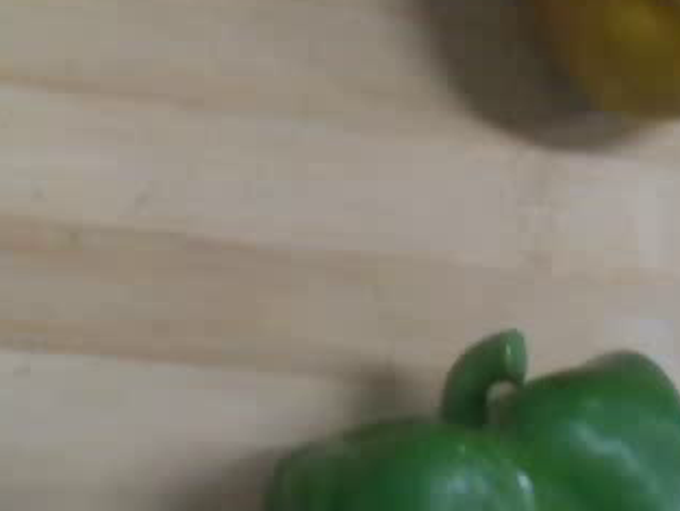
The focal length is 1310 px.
Q: So how far is the spot at <605, 25> from the spot at <342, 216>, in metres? Digits only.
A: 0.059
Q: i need the depth for the spot at <242, 9>
Use metres. Digits only.
A: 0.254
Q: Say how far the spot at <242, 9> is from the spot at <81, 488>. Use metres. Digits only.
A: 0.095
Q: For this image, determine the depth of the spot at <657, 166>. Use metres. Digits only.
A: 0.264
Q: Please report the distance between the lens and the spot at <237, 331>. Use metres. Digits only.
A: 0.243
